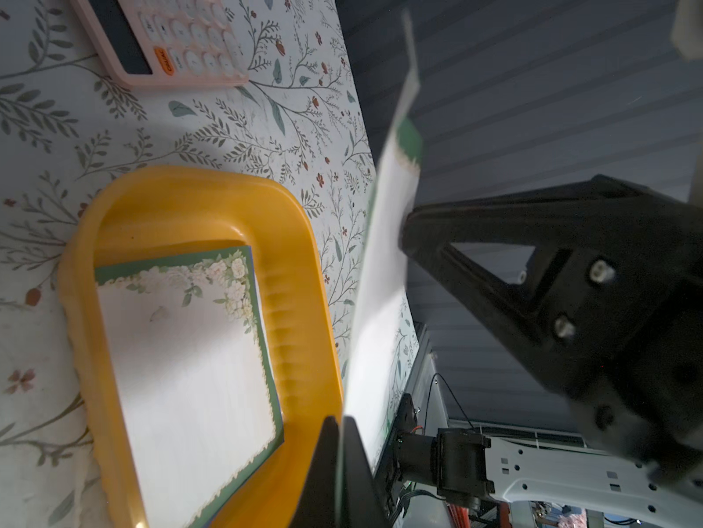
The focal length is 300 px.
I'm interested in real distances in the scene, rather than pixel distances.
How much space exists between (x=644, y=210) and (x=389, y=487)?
1.525 ft

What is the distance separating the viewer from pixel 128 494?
0.113 metres

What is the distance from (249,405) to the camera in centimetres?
23.6

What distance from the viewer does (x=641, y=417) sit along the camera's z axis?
94 millimetres

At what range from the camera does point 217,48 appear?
249 millimetres

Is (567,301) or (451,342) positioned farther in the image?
(451,342)

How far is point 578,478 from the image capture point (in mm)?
343

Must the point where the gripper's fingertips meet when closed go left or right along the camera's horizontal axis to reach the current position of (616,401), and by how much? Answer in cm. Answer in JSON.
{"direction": "right", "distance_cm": 9.0}

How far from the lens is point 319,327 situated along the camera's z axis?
0.835ft

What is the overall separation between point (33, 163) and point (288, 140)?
0.234 m

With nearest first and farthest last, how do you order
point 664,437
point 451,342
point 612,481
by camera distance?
1. point 664,437
2. point 612,481
3. point 451,342

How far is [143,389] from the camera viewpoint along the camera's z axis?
0.166 meters

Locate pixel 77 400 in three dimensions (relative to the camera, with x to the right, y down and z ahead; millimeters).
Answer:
(-146, 68, 150)

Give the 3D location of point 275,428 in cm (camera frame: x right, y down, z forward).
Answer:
(-6.8, 13.8, 26.3)

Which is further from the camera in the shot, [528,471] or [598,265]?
[528,471]

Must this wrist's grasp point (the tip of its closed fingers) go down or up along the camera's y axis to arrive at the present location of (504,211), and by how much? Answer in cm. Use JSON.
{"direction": "up", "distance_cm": 6.8}

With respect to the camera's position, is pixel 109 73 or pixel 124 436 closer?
pixel 124 436

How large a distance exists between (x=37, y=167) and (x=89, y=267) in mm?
87

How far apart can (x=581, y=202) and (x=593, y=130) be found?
53.7cm

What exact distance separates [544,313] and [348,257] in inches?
12.85

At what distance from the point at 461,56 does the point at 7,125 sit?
60.5 cm

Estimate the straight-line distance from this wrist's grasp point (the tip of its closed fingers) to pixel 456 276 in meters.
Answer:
0.072

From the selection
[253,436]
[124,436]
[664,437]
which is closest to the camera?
[664,437]

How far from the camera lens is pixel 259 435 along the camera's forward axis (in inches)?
9.53

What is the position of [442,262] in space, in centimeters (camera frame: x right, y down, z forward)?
(3.7, -0.1, 12.5)

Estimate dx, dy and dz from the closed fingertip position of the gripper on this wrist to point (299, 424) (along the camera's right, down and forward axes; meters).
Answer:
(-0.044, 0.090, 0.180)

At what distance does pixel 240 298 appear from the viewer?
9.40 inches
